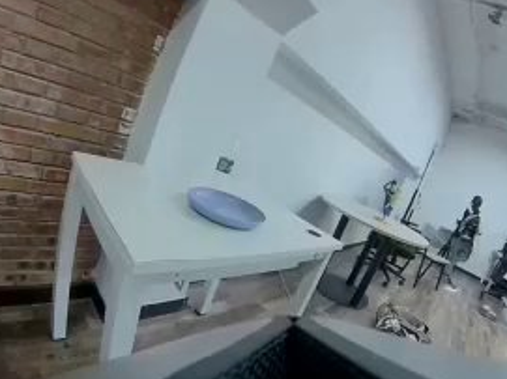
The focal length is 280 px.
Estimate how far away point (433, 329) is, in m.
2.322
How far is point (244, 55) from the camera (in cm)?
109.3
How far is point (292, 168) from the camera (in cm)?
201.7
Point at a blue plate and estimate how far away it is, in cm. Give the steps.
Location: (238, 210)
Edges: (188, 194), (261, 223)
Apparent span = sqrt((261 - 188)^2 + (223 - 194)^2) = 79 px
Actual span: about 23.7 cm
Depth = focal length * actual span / apparent span = 280 * 23.7 / 79 = 84.0 cm
